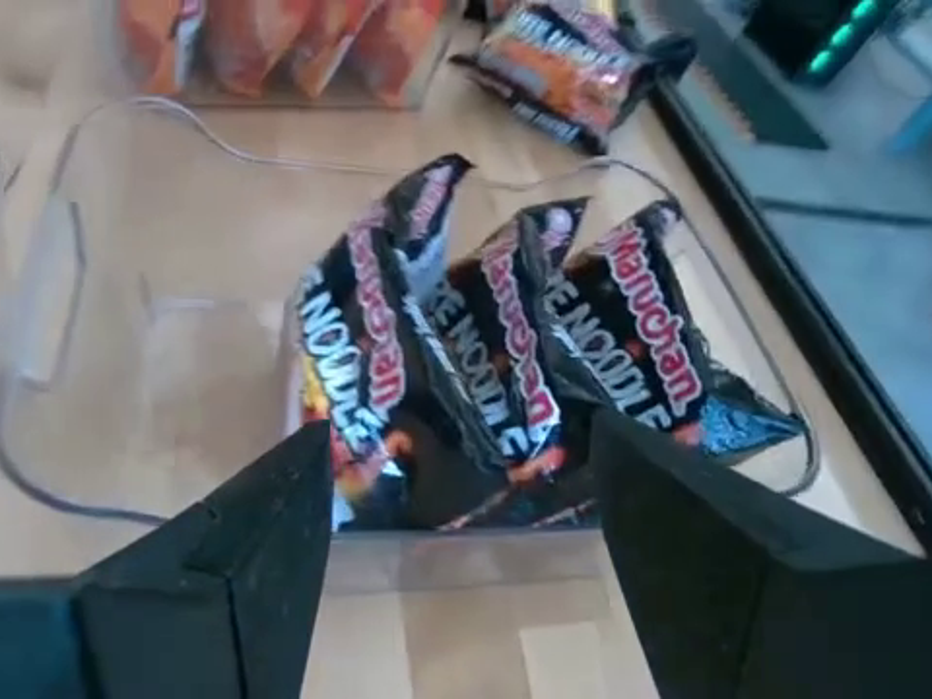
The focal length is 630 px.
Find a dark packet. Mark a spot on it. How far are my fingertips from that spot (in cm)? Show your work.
Where the fingertips would meet: at (455, 455), depth ≈ 10.9 cm
Dark packet: at (618, 307), depth ≈ 25.4 cm
Forward = object depth - fingertip depth = 25.4 - 10.9 = 14.5 cm
Right of the fingertips ≈ 8.0 cm
Down from the fingertips ≈ -3.5 cm
Straight-line distance = sqrt(forward^2 + right^2 + down^2) = sqrt(14.5^2 + 8.0^2 + (-3.5)^2) = 16.9 cm
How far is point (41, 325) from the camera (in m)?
0.289
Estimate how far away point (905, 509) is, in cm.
33.8
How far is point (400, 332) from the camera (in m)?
0.204
